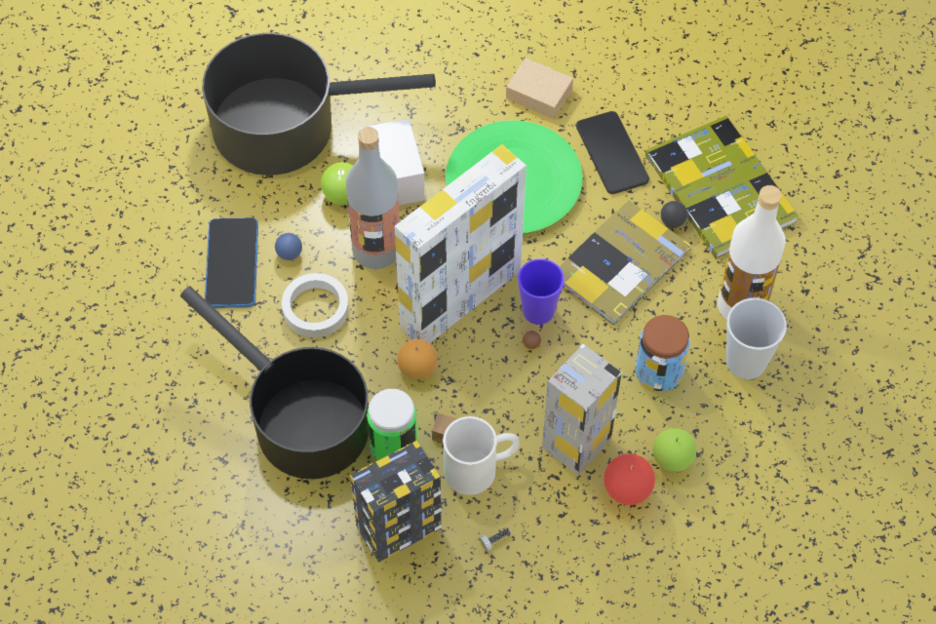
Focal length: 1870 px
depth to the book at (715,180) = 9.7 ft
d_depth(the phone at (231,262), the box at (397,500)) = 1.2 ft
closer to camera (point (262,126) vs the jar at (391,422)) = the jar at (391,422)
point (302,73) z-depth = 10.0 ft
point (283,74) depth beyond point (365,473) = 1.8 ft
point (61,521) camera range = 8.8 ft
